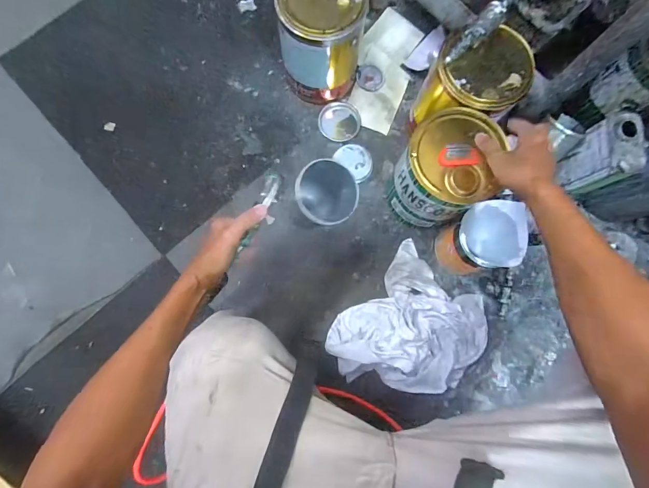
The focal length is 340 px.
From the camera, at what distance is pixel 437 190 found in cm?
54.6

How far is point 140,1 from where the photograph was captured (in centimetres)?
78.6

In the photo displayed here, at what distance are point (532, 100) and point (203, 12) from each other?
752 millimetres

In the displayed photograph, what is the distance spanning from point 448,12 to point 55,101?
0.832 meters

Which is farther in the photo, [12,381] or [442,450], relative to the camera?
[12,381]

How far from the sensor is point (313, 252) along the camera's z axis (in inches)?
28.36

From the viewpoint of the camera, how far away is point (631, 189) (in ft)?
2.080

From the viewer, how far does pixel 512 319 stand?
695 millimetres

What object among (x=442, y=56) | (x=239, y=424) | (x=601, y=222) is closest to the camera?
(x=239, y=424)

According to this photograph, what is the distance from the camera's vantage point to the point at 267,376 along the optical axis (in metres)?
0.332

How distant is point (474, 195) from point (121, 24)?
85.9 cm

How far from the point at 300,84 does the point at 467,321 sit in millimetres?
596

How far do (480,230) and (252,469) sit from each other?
1.716ft

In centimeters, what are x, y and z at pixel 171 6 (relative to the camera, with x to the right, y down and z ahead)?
(-35.9, -55.6, 79.0)

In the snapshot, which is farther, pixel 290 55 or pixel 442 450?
pixel 290 55

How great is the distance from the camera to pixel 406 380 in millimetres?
651

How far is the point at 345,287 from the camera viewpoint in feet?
2.287

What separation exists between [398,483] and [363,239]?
0.459 m

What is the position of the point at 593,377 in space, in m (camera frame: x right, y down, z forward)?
(0.248, 0.123, 0.311)

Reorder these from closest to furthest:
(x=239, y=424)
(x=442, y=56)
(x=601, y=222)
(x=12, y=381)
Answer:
(x=239, y=424) < (x=442, y=56) < (x=12, y=381) < (x=601, y=222)

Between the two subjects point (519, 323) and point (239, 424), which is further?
point (519, 323)

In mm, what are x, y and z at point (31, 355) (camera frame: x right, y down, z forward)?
(-566, 216, 651)

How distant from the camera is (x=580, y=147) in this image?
652 millimetres
